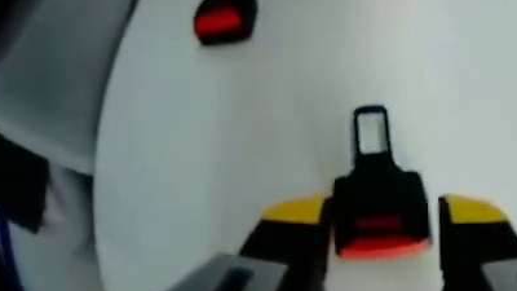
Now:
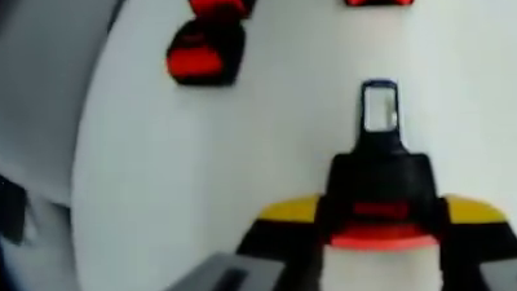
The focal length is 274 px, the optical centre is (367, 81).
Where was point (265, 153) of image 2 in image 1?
[275, 88]
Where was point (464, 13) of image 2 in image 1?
out of view
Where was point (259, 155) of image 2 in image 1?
[270, 90]
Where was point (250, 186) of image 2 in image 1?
[262, 115]
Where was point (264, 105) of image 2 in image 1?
[274, 53]
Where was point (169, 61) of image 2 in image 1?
[196, 23]
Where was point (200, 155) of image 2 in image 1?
[221, 97]
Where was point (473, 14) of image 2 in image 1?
out of view
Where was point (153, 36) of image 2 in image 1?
[173, 14]
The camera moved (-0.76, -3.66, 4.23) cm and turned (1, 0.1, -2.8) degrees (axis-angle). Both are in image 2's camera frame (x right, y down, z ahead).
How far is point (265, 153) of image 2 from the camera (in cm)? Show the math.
In image 1: (275, 88)
Lens distortion: too large to triangulate
Estimated depth ≈ 14.6 cm
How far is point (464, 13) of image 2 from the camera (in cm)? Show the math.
In image 1: out of view, so can't triangulate
Estimated depth ≈ 19.7 cm
